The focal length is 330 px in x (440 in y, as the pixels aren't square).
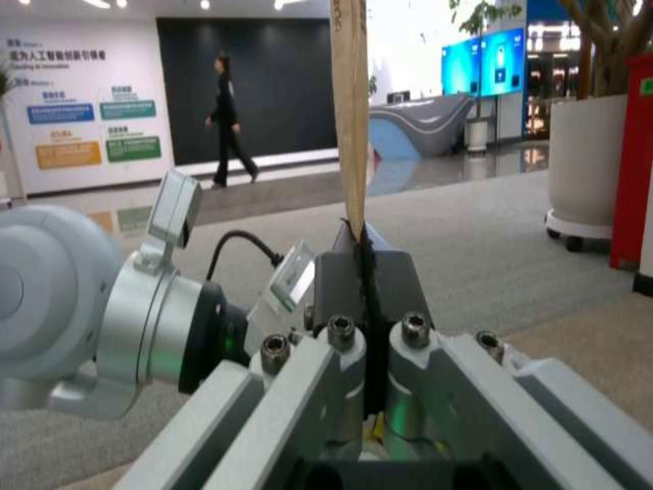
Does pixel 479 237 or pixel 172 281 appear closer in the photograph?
pixel 172 281

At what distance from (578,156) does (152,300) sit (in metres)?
1.676

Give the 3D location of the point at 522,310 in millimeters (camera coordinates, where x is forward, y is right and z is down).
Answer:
(1041, 618, 155)

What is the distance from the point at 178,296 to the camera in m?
0.248

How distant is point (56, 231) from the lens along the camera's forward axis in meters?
0.216

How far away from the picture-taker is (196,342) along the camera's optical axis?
9.58 inches

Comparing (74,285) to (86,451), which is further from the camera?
(86,451)

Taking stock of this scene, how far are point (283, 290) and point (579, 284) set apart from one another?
1.291 m

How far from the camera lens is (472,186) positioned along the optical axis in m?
3.186

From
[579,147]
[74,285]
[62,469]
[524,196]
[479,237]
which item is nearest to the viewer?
[74,285]

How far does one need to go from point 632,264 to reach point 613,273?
0.075 metres

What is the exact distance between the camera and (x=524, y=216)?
204.5cm

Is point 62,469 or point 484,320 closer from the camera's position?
point 62,469

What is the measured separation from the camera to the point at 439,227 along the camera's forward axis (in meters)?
1.990

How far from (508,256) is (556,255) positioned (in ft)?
0.634

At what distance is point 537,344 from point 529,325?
9.4cm

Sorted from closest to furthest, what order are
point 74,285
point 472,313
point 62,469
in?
point 74,285 < point 62,469 < point 472,313

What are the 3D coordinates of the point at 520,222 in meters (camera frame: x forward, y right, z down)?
(1.928, 1.137, -0.102)

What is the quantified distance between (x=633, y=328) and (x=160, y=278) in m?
1.166

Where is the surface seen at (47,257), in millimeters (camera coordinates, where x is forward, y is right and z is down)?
(207, -177, 6)

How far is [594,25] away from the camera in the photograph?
1405mm

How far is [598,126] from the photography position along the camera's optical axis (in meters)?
1.305

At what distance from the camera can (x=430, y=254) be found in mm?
1566
